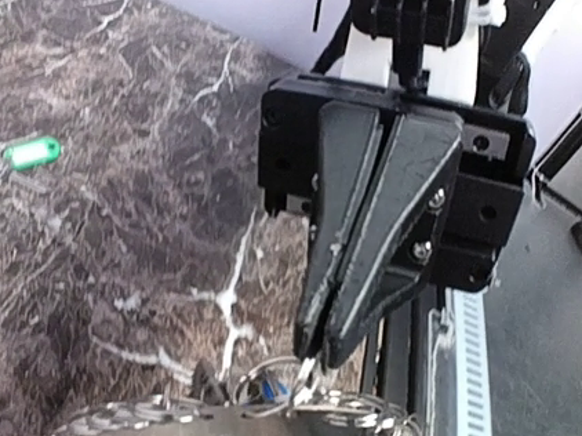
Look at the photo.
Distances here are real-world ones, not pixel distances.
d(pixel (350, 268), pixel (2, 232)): 264 mm
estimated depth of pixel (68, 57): 433 mm
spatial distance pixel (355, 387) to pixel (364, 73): 229 mm
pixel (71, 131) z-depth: 367 mm
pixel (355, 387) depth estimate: 322 mm
